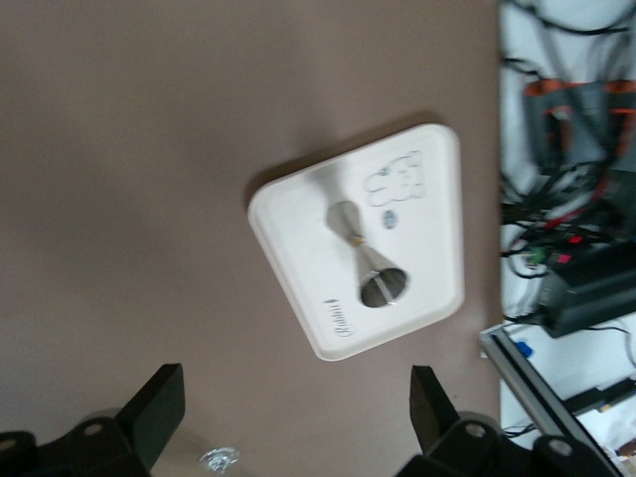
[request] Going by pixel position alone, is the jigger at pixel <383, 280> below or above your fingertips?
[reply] above
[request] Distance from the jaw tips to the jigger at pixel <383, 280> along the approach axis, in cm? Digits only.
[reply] 16.8
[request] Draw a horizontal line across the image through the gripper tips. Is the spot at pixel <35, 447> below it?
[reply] yes
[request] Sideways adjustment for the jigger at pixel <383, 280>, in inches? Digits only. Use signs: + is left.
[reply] -2.5
